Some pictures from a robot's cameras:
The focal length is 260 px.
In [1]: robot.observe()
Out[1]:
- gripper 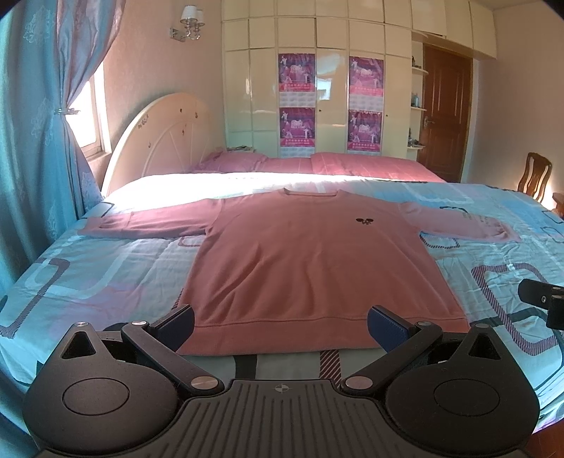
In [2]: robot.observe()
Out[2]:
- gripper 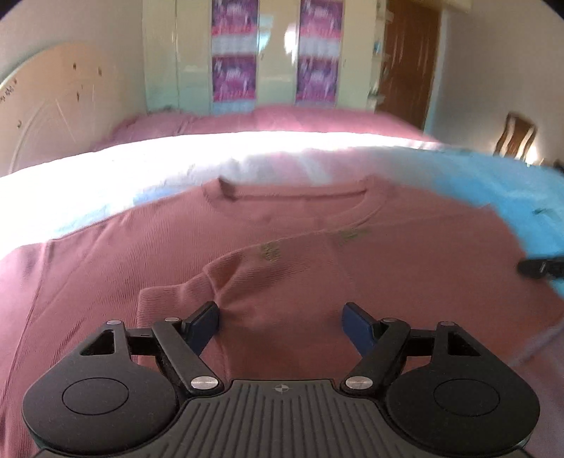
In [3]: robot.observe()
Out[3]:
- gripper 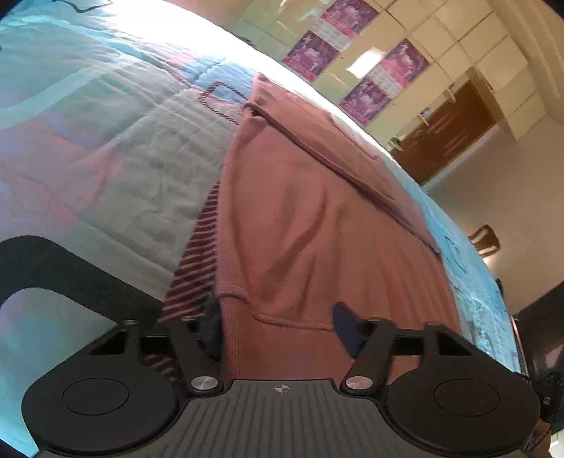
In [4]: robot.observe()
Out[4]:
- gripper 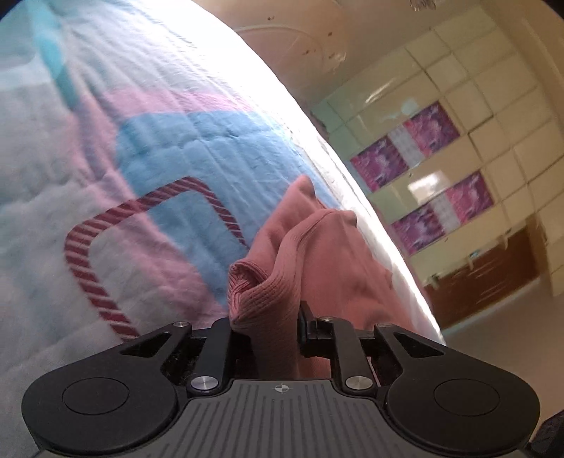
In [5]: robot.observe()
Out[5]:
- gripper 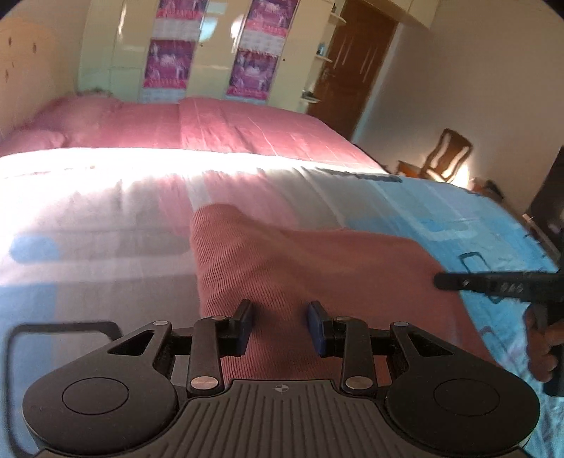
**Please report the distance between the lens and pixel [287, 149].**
39.4 inches

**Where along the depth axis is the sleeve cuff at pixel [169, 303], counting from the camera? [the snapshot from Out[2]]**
6.0 inches

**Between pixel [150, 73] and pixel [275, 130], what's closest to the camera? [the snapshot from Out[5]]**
pixel [275, 130]

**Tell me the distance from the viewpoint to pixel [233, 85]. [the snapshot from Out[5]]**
73.6 inches

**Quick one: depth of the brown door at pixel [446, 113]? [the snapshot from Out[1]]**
106.6 inches

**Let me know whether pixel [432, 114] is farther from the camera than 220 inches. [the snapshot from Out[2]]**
nope

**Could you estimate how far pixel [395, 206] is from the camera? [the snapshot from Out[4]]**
90.2 inches

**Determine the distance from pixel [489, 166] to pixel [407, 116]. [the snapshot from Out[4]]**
35.8 inches

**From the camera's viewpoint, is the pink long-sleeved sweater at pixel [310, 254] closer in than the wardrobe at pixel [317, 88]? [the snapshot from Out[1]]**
yep

